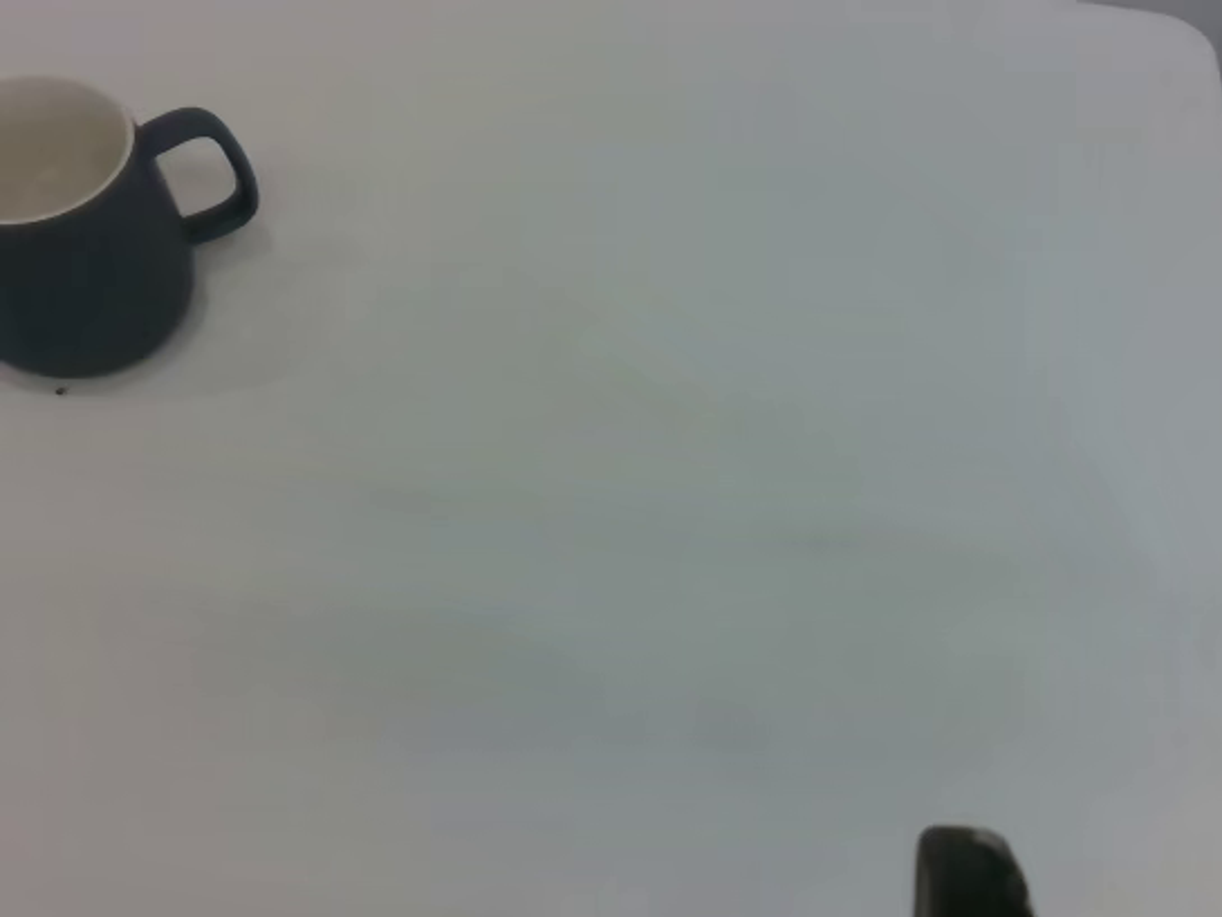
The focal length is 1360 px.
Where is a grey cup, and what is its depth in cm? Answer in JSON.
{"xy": [93, 227], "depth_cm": 48.5}
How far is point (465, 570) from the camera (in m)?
0.513
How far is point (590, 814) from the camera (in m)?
0.470
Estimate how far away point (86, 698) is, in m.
0.475
